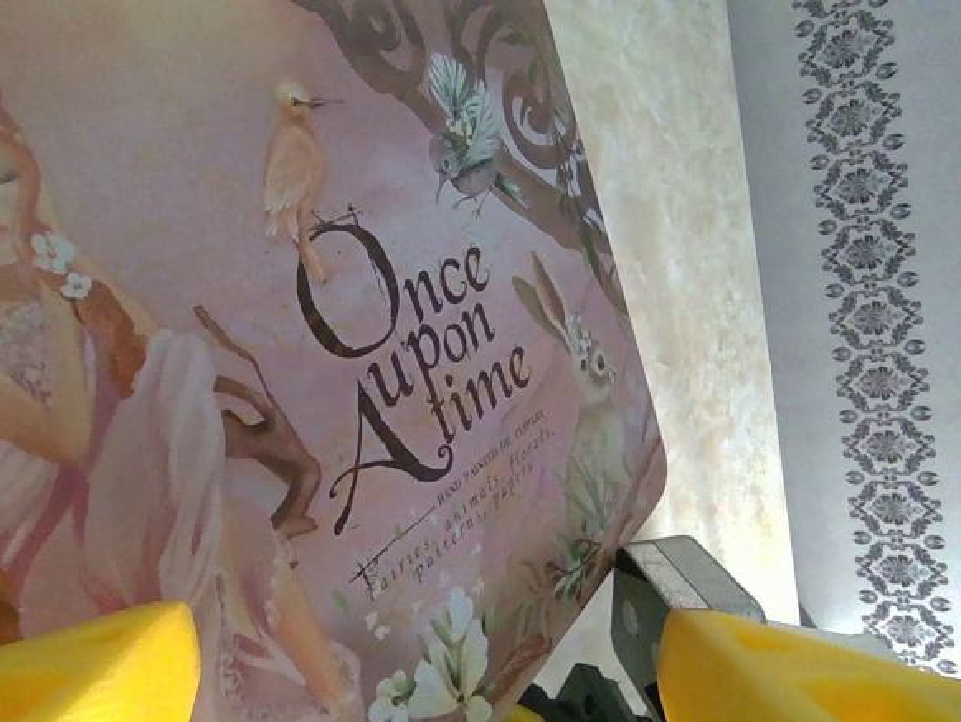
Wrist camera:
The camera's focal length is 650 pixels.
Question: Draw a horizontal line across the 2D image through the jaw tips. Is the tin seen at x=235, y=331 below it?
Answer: no

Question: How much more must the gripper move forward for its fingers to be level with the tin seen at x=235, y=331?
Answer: 4 centimeters

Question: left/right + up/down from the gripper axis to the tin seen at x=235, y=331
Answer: 3 centimeters left; 3 centimeters up

